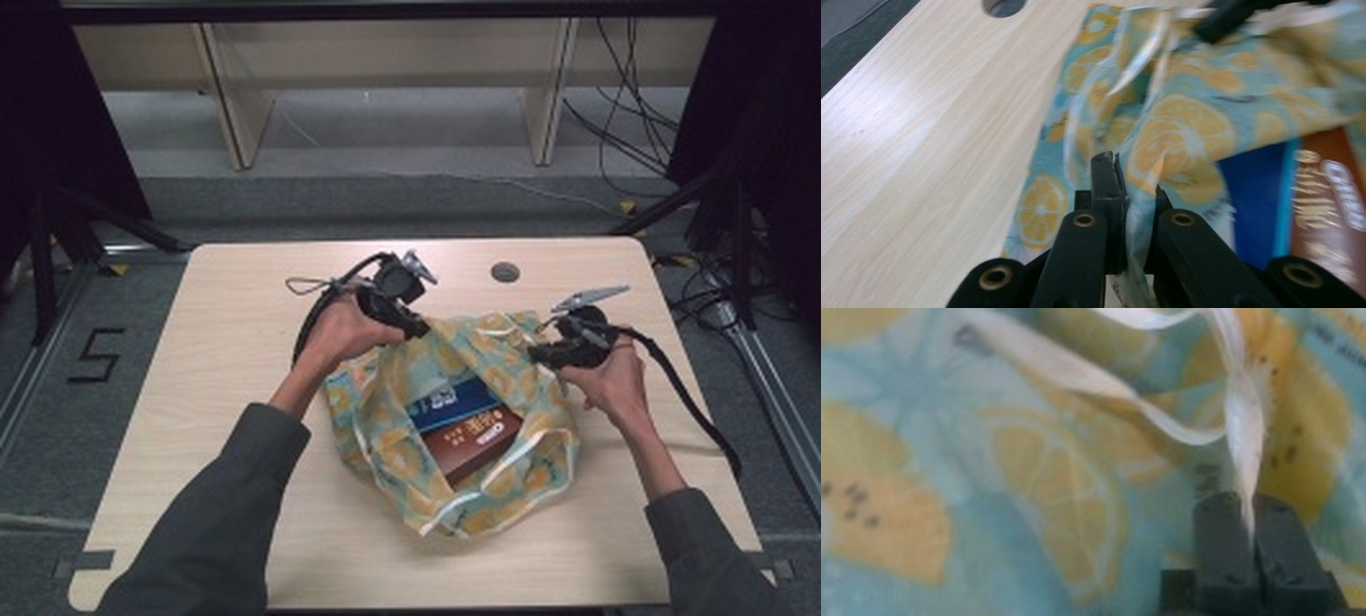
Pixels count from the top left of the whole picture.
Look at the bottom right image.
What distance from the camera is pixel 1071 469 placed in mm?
133

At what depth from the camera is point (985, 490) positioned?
0.445 ft

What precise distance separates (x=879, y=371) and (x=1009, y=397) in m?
0.04

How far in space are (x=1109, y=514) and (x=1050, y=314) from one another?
0.232 feet

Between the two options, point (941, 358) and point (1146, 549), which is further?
point (941, 358)

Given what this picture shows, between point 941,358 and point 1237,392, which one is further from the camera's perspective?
point 941,358

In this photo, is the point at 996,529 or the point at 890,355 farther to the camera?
the point at 890,355

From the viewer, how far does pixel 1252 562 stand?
0.267 feet

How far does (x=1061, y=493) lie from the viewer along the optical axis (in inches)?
5.15

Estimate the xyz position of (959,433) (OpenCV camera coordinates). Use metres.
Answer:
(-0.032, -0.007, 0.147)

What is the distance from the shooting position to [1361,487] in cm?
12.8

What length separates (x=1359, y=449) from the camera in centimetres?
13.6

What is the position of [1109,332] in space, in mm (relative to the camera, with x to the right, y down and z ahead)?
(5, -35, 155)

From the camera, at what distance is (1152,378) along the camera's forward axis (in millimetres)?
150

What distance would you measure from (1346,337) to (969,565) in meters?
0.12

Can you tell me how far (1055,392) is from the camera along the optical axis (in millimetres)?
150

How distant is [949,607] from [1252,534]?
0.215 ft
